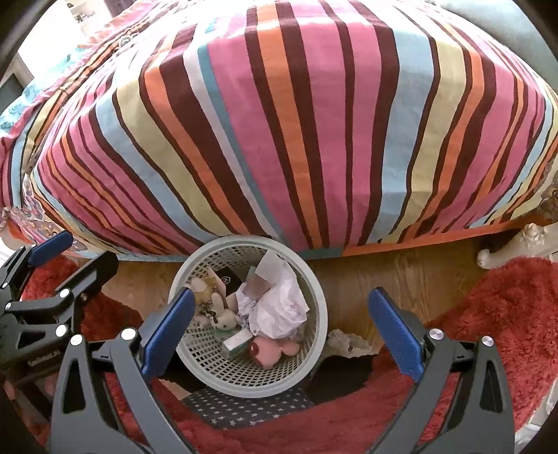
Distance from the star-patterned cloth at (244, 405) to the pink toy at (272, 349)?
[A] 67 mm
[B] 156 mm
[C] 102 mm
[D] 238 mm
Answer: [C] 102 mm
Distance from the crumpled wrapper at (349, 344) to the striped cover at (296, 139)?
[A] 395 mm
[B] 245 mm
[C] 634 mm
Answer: [A] 395 mm
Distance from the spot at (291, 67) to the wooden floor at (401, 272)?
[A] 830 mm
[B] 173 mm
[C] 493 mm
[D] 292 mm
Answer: [C] 493 mm
